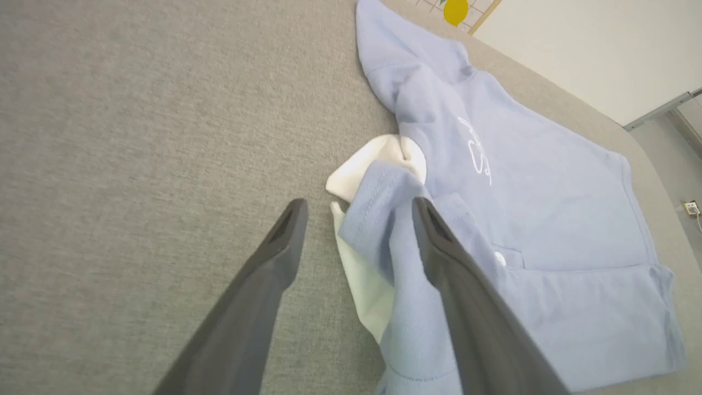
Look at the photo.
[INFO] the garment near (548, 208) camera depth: 26 cm
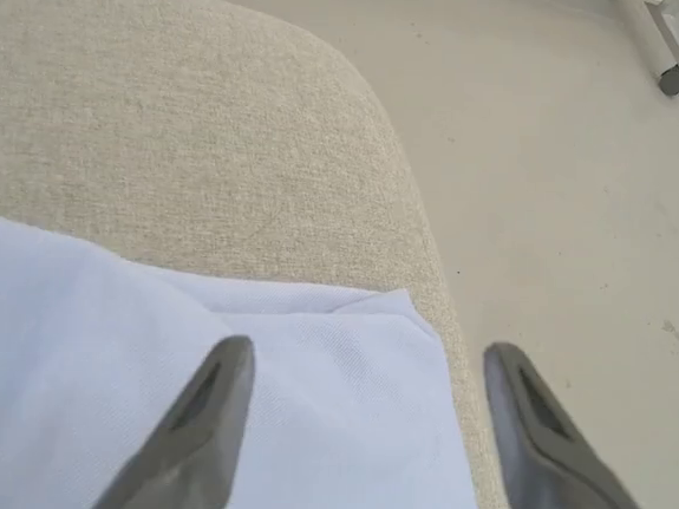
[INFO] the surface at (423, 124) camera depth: 91 cm
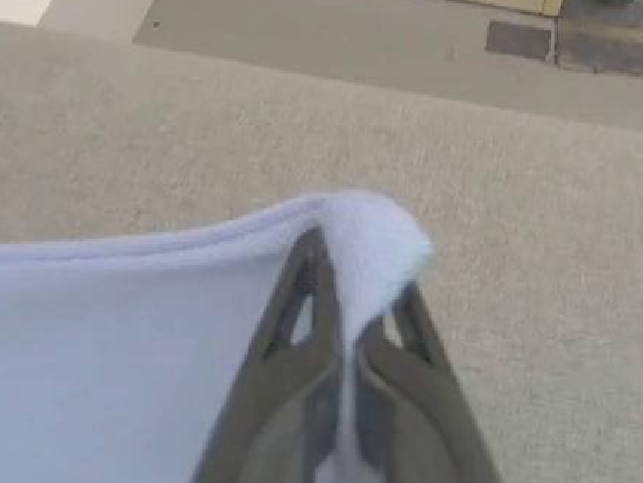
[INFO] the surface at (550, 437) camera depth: 26 cm
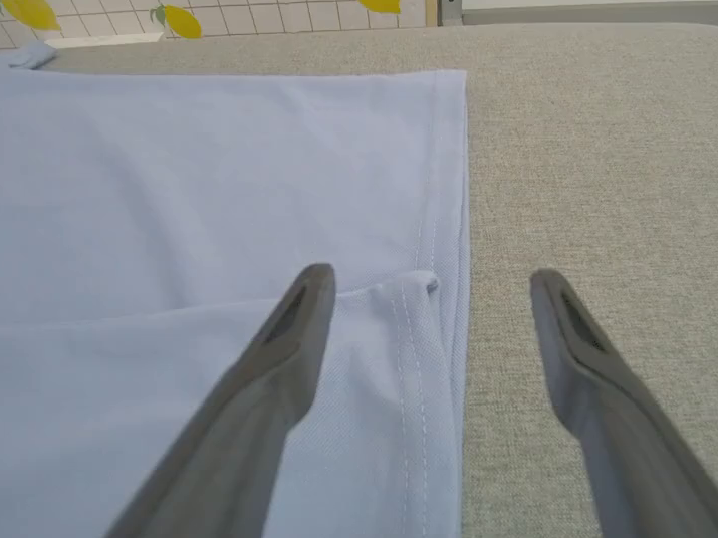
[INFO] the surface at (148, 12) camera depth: 85 cm
